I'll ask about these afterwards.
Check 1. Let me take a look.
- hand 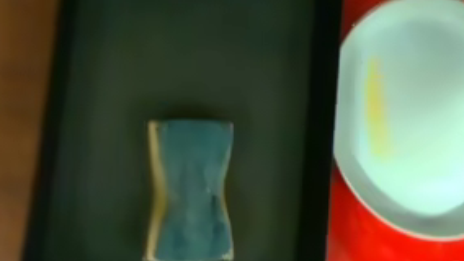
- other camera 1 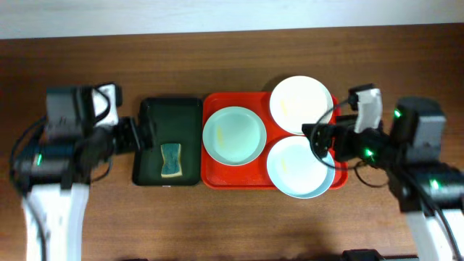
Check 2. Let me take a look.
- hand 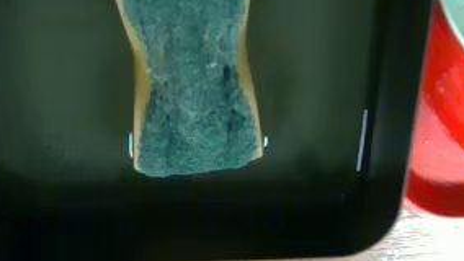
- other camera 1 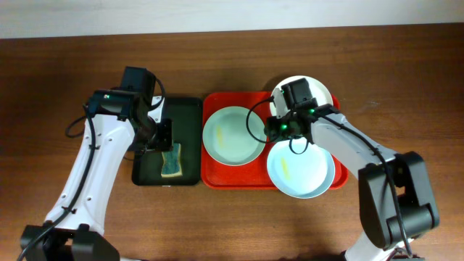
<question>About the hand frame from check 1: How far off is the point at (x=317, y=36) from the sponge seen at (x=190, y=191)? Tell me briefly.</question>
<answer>Estimated: 0.151m.</answer>
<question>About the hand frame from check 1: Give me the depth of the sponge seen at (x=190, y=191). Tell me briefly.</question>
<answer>Somewhere near 0.341m.</answer>
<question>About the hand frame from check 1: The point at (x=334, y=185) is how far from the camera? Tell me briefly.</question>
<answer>The depth is 0.391m.</answer>
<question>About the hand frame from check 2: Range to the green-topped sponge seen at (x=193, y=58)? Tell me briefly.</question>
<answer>I'd say 0.205m.</answer>
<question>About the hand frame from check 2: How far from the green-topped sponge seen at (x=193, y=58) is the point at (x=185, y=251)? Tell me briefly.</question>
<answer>About 0.085m, straight-line.</answer>
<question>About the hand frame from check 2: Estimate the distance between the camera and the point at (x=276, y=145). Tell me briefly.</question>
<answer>0.252m or so.</answer>
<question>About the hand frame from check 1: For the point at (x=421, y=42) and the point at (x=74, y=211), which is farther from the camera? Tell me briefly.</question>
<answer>The farther one is the point at (x=421, y=42).</answer>
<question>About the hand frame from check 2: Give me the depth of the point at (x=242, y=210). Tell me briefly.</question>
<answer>It's about 0.260m away.</answer>
